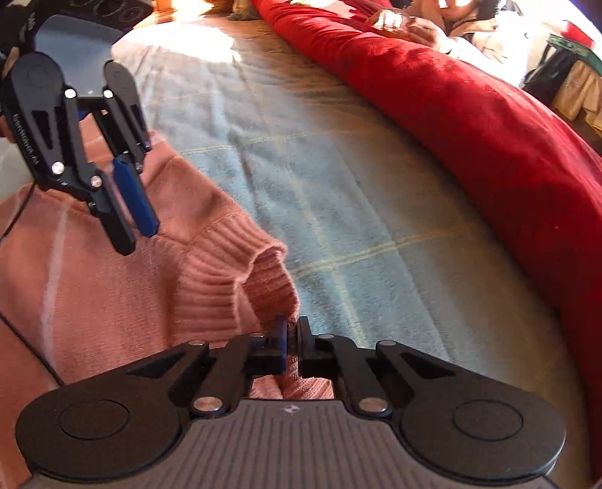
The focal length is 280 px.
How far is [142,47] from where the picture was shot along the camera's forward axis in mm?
493

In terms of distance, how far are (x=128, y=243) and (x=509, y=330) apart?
0.969 ft

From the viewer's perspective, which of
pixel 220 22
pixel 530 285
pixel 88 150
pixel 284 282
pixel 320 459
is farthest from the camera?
pixel 220 22

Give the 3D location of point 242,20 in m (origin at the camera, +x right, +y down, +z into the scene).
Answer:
(-0.164, -0.811, 0.686)

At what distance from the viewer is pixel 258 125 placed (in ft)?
0.950

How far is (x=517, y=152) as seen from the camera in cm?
18.0

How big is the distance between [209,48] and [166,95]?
262mm

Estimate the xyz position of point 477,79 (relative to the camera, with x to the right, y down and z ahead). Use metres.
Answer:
(0.236, -0.226, 0.240)

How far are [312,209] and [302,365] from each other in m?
0.154

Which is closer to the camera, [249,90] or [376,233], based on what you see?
[376,233]

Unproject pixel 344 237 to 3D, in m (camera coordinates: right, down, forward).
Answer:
(0.041, -0.016, 0.212)

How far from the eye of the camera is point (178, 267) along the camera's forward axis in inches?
6.91

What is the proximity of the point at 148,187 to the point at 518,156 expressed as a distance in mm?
334

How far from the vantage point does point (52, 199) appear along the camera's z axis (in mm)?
202

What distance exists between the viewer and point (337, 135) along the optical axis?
28.9 centimetres

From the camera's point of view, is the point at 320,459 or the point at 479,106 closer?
the point at 320,459

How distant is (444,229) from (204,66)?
1.550 feet

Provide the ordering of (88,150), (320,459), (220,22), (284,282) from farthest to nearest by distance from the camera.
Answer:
(220,22), (88,150), (284,282), (320,459)

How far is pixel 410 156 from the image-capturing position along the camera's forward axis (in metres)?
0.279

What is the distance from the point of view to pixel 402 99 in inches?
10.95

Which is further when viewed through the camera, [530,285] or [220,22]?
[220,22]

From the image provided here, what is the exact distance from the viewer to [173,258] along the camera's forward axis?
0.591 ft

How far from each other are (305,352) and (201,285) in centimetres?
9.3
